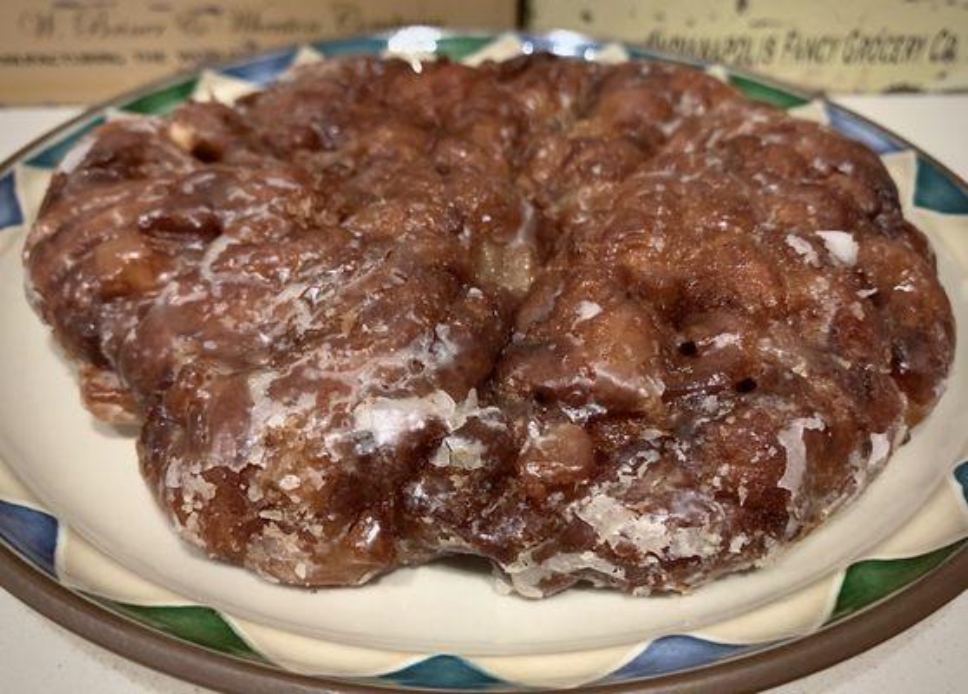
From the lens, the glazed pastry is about 327 mm away.
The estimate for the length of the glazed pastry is 180 mm.
